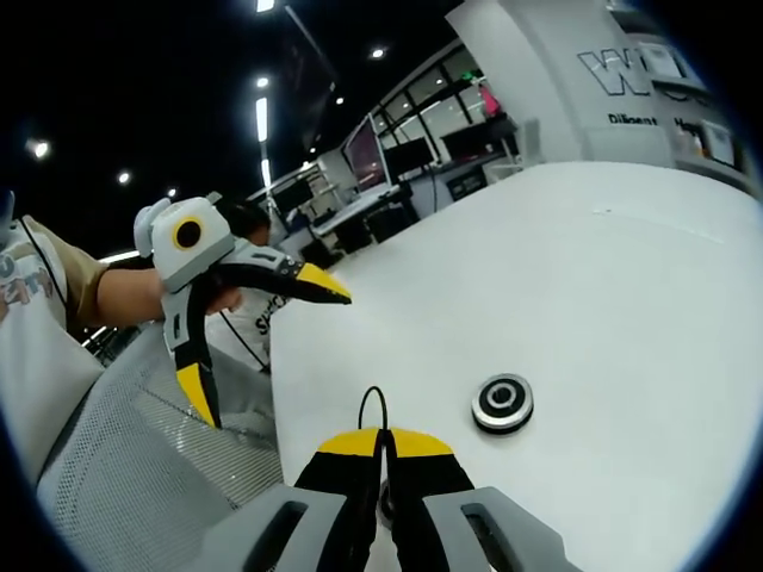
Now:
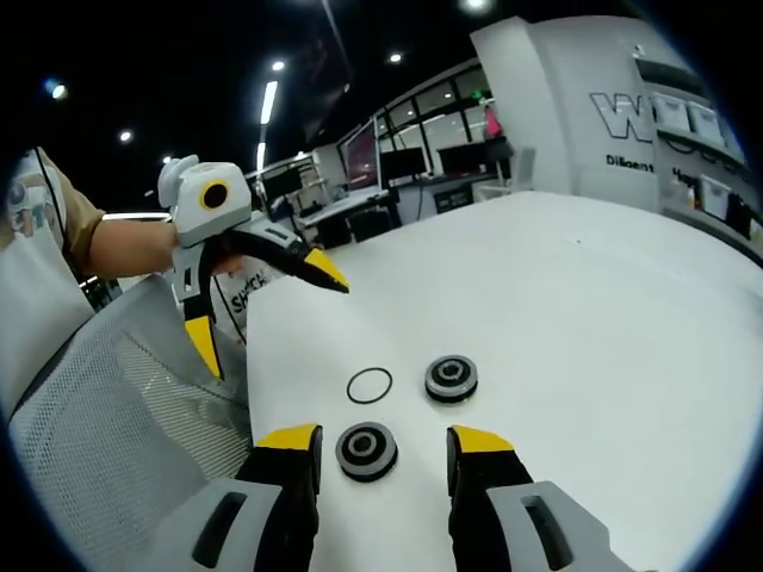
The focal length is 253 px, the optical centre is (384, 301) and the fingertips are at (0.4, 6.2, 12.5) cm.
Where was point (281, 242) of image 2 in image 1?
[270, 265]
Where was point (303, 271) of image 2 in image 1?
[298, 289]
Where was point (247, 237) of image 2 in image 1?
[235, 268]
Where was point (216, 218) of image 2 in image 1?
[197, 257]
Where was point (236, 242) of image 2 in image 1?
[226, 275]
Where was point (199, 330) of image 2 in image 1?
[190, 380]
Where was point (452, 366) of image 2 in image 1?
[503, 389]
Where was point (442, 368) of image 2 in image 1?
[492, 393]
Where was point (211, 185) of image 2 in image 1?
[181, 225]
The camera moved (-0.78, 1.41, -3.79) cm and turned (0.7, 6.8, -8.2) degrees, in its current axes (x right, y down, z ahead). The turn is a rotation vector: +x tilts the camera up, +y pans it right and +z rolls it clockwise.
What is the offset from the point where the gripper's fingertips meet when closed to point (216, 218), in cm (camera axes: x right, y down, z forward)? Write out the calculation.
Same point in image 1: (197, 257)
Lens distortion: noticeable, but triangulation still works here
Without the rotation = (197, 257) rotated by (-0.7, -6.8, 8.2) degrees = (156, 225)
Parallax in x = 156 - 216 = -60 px
Pixels from centre = 156 - 384 = -228 px
Depth = (focal length * move right - pixels from centre * move ahead) / parallax = (253 * (-0.78) - (-228) * (-3.79)) / (-60) = (-197.34 - 864.12) / (-60) = -1061.46 / (-60) = 17.7 cm
Right of the camera: about -14.8 cm
Down from the camera: about -7.3 cm
From the fingertips = (right, down, depth) - fingertips = (-14.8, -7.3, 17.7) - (0.4, 6.2, 12.5) = (-15.2, -13.5, 5.2) cm
Is that point where the fingertips would close? no
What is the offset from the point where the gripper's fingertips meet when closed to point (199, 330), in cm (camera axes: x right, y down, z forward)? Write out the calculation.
Same point in image 1: (190, 380)
Lens distortion: too large to triangulate
Estimated depth: about 14.3 cm
Right of the camera: about -13.1 cm
Down from the camera: about 2.1 cm
From the fingertips = (right, down, depth) - fingertips = (-13.1, 2.1, 14.3) - (0.4, 6.2, 12.5) = (-13.5, -4.1, 1.8) cm
Is that point where the fingertips would close? no
